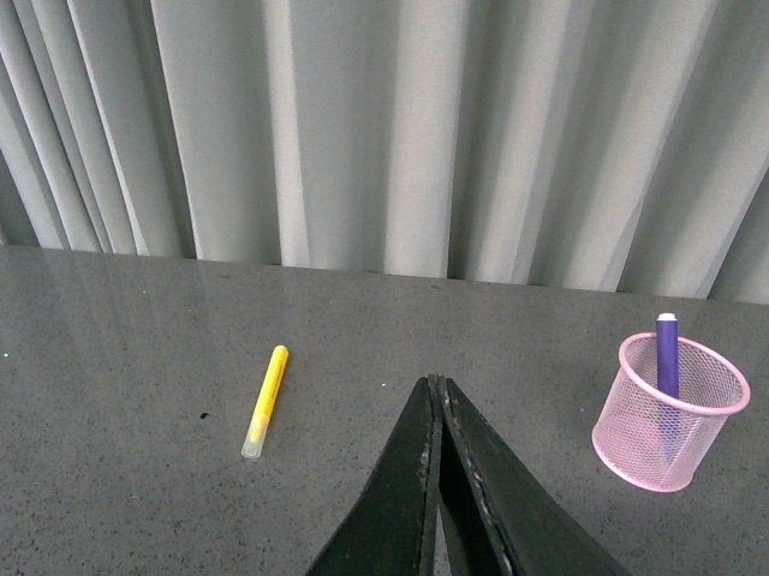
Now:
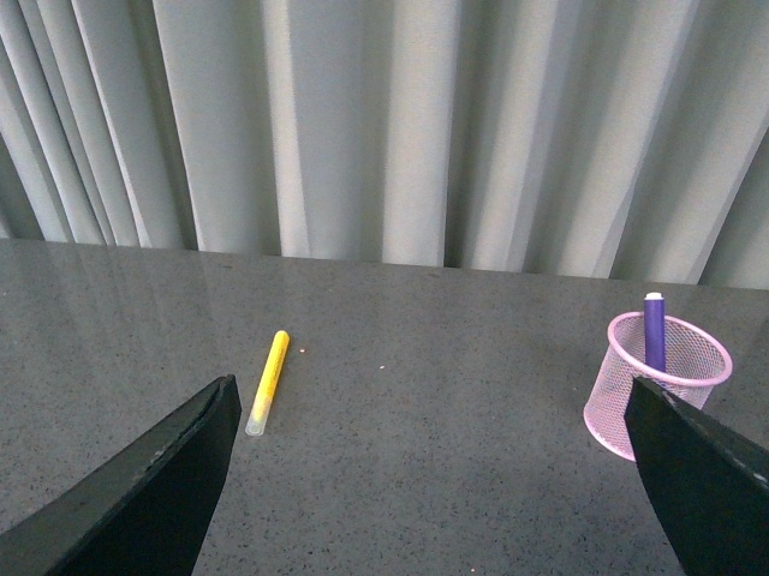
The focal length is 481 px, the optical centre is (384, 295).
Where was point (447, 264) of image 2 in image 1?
[451, 276]
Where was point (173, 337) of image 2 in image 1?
[169, 351]
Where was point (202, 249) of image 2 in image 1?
[200, 257]
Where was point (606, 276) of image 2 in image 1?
[613, 289]
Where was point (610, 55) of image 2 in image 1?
[621, 64]
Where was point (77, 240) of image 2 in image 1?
[73, 247]
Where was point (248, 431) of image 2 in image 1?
[244, 453]
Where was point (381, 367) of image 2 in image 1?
[383, 385]
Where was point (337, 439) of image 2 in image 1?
[336, 463]
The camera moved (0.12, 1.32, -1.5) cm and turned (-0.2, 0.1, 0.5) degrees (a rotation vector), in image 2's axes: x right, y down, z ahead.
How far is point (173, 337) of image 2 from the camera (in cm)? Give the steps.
Match in image 1: (169, 351)
Lens distortion: small
With the camera's turn undone = (169, 351) rotated by (0.2, -0.1, -0.5) degrees = (169, 351)
Disparity in y = 351 − 337 = 14 px
Pixels from centre = 351 − 295 = 56 px
Depth = (focal length × move down − pixels from centre × move ahead) ÷ disparity = (481 × 1.32 − 56 × (-1.5)) ÷ 14 = (634.92 − (-84)) ÷ 14 = 718.92 ÷ 14 = 51.4 cm
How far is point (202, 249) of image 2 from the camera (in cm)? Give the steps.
Match in image 1: (200, 257)
Lens distortion: small
With the camera's turn undone = (200, 257) rotated by (0.2, -0.1, -0.5) degrees = (199, 257)
Disparity in y = 257 − 249 = 8 px, too small to triangulate
Depth by eye ≈ 69.5 cm
